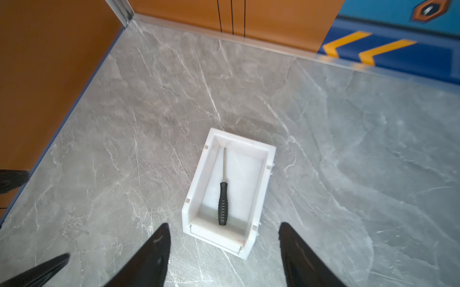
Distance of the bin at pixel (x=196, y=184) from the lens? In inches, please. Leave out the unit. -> 11.3
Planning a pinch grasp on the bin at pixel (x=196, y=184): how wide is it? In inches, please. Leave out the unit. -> 5.1
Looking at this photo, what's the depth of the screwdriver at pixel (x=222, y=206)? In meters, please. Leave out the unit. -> 0.319
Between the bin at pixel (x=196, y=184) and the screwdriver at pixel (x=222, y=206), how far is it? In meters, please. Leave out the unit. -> 0.075
